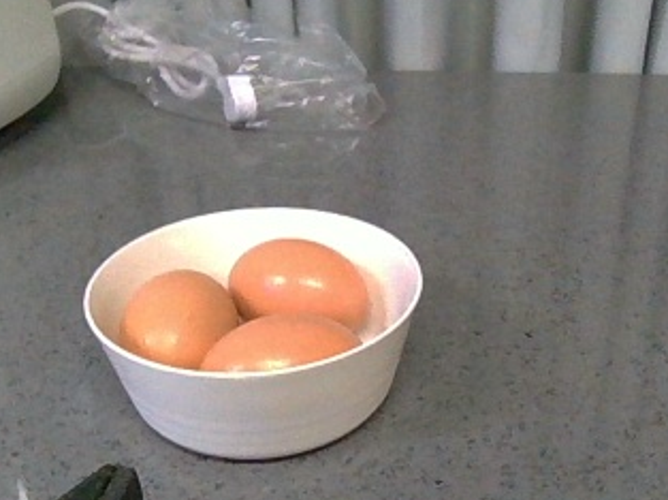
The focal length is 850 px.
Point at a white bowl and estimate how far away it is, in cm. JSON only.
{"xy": [265, 415], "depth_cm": 26.9}
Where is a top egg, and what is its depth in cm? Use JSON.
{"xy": [284, 276], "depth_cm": 32.7}
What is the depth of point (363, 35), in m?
0.73
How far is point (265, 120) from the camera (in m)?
0.58
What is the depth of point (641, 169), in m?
0.53
